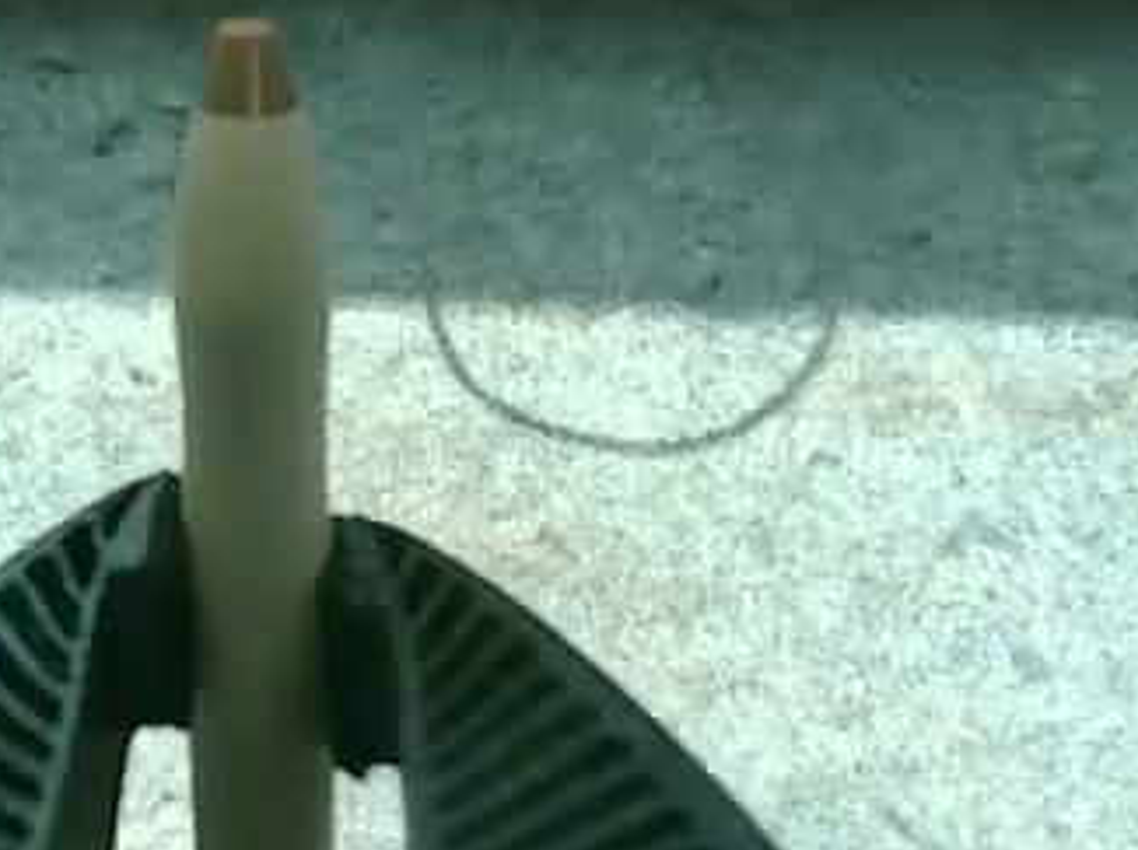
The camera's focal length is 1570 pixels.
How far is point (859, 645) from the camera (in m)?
0.290
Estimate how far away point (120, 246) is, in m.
0.366
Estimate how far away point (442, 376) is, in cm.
33.5
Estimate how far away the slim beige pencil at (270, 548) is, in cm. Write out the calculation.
Actual span ≈ 1.0 cm
Opposite edges: (190, 550), (327, 548)
Span in the image = √((327 − 190)² + (550 − 548)²) = 137 px
Distance = focal length × actual span ÷ span in the image = 1570 × 1.0 ÷ 137 = 11.5 cm
